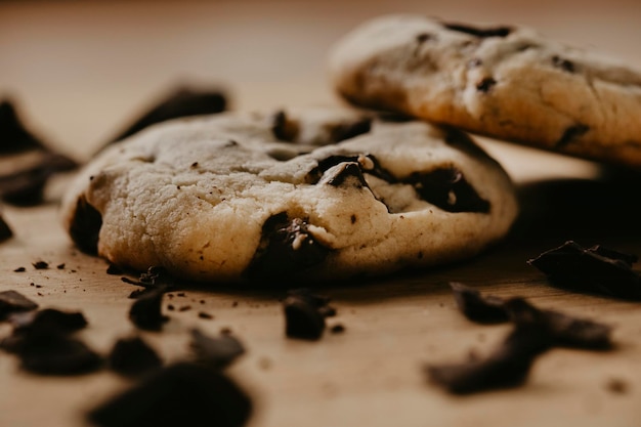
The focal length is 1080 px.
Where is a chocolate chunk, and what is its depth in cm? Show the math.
Location: (494, 365)
Edge pixels: (439, 385), (549, 342)
Apparent span = √((549 - 439)² + (385 - 342)²) = 118 px
Real span ≈ 1.6 cm
Distance from the camera = focal length · real span / apparent span = 1080 · 1.6 / 118 = 14.6 cm
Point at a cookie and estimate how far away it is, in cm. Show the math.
Location: (289, 197)
Edge pixels: (61, 206), (513, 194)
Apparent span = √((513 - 61)² + (206 - 194)²) = 452 px
Real span ≈ 7.7 cm
Distance from the camera = focal length · real span / apparent span = 1080 · 7.7 / 452 = 18.4 cm
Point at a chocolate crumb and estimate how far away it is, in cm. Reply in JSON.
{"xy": [478, 304], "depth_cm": 16.1}
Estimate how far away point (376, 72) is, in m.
0.214
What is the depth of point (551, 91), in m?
0.190
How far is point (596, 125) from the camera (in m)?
0.191
